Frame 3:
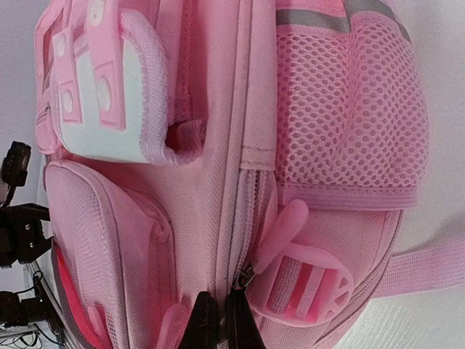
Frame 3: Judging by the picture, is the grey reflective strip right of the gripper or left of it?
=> right
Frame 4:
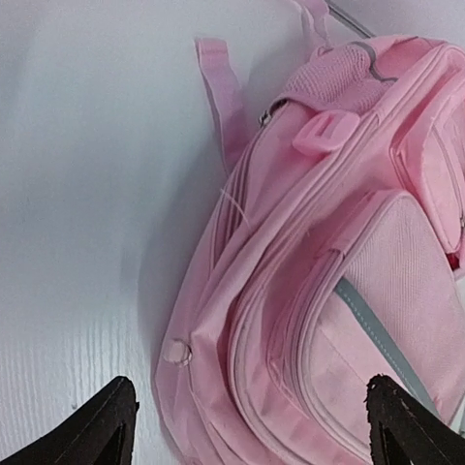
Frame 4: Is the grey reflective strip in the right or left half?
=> right
